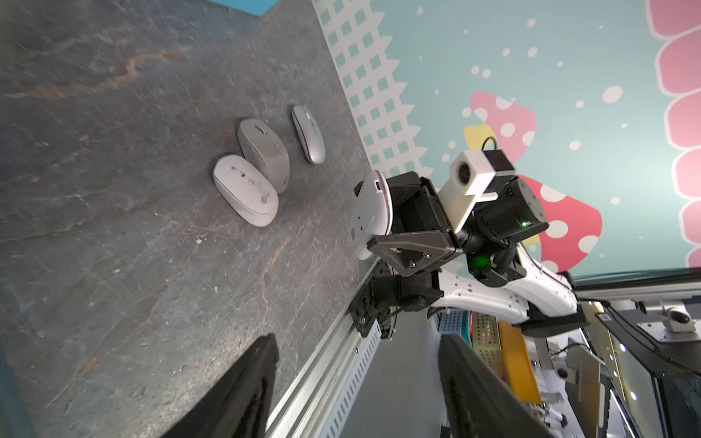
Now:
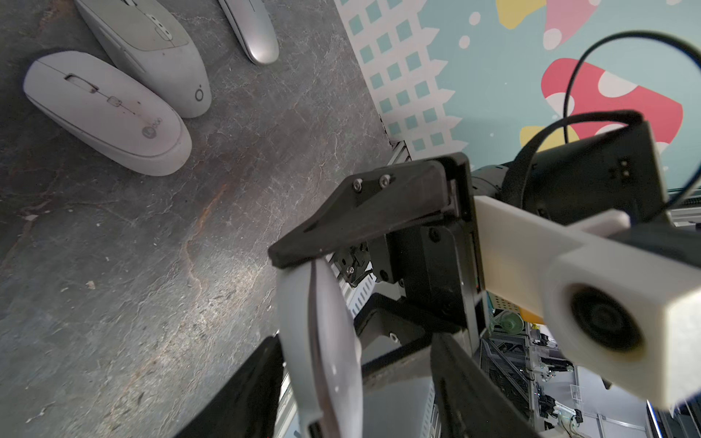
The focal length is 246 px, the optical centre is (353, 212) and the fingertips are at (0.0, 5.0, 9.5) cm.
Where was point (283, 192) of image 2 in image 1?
[320, 249]
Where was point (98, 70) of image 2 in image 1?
[244, 165]
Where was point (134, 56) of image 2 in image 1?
[262, 158]
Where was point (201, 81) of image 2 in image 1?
[287, 173]
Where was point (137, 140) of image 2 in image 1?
[257, 203]
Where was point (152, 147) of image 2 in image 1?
[263, 208]
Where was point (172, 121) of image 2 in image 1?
[274, 194]
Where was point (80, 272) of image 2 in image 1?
[212, 280]
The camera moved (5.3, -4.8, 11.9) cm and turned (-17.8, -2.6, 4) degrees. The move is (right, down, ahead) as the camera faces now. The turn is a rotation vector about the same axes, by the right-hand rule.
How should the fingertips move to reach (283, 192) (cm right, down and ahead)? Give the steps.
In image 1: (320, 249)
Lens distortion: small
Without the rotation = (320, 249) rotated by (17.8, 2.6, -4) degrees = (331, 174)
Shift in x = 331 - 283 = 48 px
Pixels from centre = 331 - 353 = -22 px
Depth = (focal length · move right - pixels from centre · move ahead) / shift = (246 · 5.3 - (-22) · 11.9) / 48 = (1303.8 - (-261.8)) / 48 = 1565.6 / 48 = 32.6 cm
Right of the camera ≈ -9.3 cm
Down from the camera ≈ -2.5 cm
Offset = (right, down, depth) - fingertips = (-9.3, -2.5, 32.6) - (0.0, 5.0, 9.5) = (-9.3, -7.5, 23.1) cm
If I closed now, would that point be between the fingertips? no
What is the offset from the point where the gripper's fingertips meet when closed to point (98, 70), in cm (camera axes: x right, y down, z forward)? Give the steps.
In image 1: (244, 165)
Lens distortion: small
Without the rotation = (244, 165) rotated by (17.8, 2.6, -4) degrees = (240, 88)
Shift in x = 240 - 98 = 142 px
Pixels from centre = 240 - 353 = -113 px
Depth = (focal length · move right - pixels from centre · move ahead) / shift = (246 · 5.3 - (-113) · 11.9) / 142 = (1303.8 - (-1344.7)) / 142 = 2648.5 / 142 = 18.7 cm
Right of the camera ≈ -19.6 cm
Down from the camera ≈ -10.2 cm
Offset = (right, down, depth) - fingertips = (-19.6, -10.2, 18.7) - (0.0, 5.0, 9.5) = (-19.6, -15.2, 9.2) cm
If I closed now, would that point be between the fingertips? no
